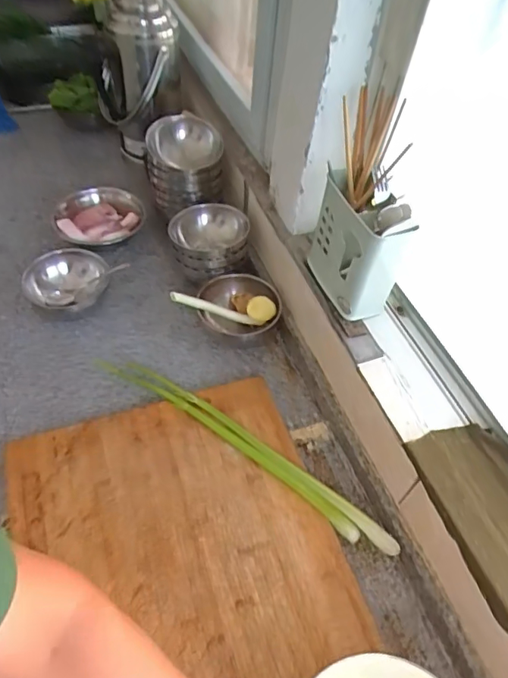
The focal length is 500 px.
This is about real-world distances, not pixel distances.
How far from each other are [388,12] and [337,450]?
582mm

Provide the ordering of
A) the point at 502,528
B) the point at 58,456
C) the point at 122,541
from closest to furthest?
the point at 502,528, the point at 122,541, the point at 58,456

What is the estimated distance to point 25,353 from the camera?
34.01 inches

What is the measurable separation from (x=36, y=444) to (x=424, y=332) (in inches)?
22.85

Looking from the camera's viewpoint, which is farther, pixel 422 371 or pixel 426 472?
pixel 422 371

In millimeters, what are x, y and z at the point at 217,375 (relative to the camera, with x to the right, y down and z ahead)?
(-61, 61, 837)

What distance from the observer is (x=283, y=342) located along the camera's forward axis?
0.90 m

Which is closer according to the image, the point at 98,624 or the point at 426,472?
the point at 98,624

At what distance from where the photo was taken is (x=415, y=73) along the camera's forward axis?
0.61 metres

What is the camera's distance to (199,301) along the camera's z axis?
84.2cm

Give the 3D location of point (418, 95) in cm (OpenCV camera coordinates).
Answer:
(20.3, -30.0, 62.0)

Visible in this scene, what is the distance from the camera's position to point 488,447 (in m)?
0.61

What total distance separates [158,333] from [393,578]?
53.3cm

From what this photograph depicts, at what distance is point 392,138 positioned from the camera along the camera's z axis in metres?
0.65

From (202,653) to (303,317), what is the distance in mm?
605

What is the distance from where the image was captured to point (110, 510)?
662 millimetres

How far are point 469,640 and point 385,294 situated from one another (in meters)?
0.44

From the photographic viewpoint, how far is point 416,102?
62.7cm

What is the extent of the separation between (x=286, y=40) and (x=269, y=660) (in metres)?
0.80

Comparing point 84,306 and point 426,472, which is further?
point 84,306

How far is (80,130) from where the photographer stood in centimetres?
136.0

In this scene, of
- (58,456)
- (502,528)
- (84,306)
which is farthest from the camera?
(84,306)

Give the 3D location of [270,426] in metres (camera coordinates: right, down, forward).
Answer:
(0.025, 0.135, 0.775)
